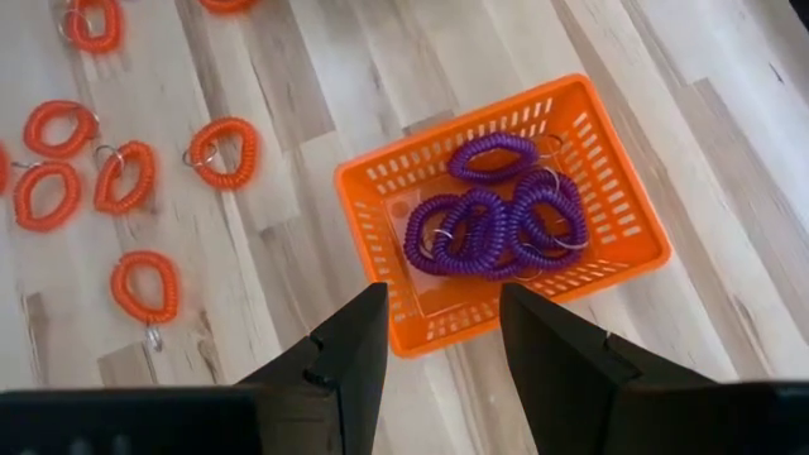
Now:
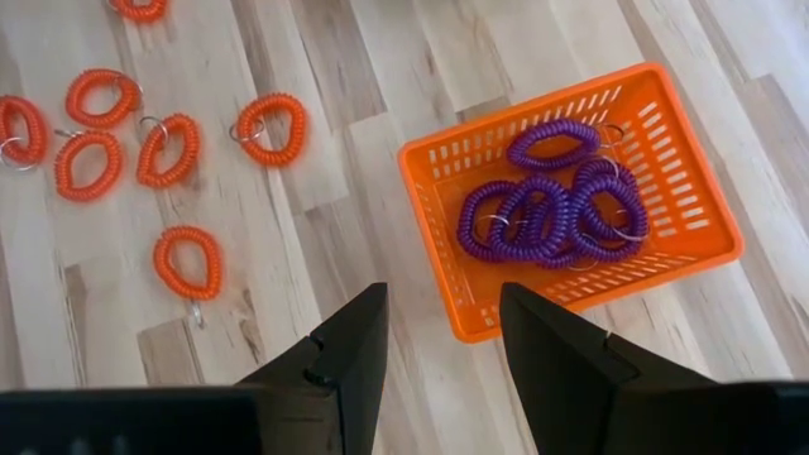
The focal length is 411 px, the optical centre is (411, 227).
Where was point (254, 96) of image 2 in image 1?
[207, 121]
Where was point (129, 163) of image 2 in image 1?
[87, 191]
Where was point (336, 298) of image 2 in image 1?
[290, 316]
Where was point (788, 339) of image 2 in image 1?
[732, 339]
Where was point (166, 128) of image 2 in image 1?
[121, 156]
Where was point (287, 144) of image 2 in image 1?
[239, 167]
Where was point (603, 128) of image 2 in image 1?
[544, 138]
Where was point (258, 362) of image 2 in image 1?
[216, 382]
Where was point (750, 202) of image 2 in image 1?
[692, 205]
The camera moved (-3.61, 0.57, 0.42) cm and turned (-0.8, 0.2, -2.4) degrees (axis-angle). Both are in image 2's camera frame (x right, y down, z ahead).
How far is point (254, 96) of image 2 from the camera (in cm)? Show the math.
Match in image 1: (207, 121)
Lens distortion: small
Without the rotation = (207, 121) rotated by (0.8, -0.2, 2.4) degrees = (209, 106)
Shift in x = 209 - 254 = -45 px
Pixels from centre = 209 - 411 = -202 px
Depth = (focal length · move right - pixels from centre · move ahead) / shift = (411 · (-3.61) - (-202) · 0.42) / (-45) = (-1483.71 - (-84.84)) / (-45) = -1398.87 / (-45) = 31.1 cm
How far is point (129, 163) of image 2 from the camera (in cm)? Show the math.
Match in image 1: (87, 191)
Lens distortion: small
Without the rotation = (87, 191) rotated by (0.8, -0.2, 2.4) degrees = (86, 171)
Shift in x = 86 - 129 = -43 px
Pixels from centre = 86 - 411 = -325 px
Depth = (focal length · move right - pixels from centre · move ahead) / shift = (411 · (-3.61) - (-325) · 0.42) / (-43) = (-1483.71 - (-136.5)) / (-43) = -1347.21 / (-43) = 31.3 cm
